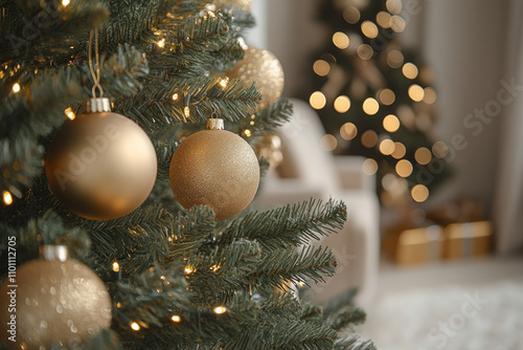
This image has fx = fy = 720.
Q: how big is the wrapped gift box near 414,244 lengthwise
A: roughly 0.29m
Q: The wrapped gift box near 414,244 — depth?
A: roughly 3.41m
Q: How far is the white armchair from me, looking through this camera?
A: roughly 3.08m
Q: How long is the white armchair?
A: roughly 0.84m
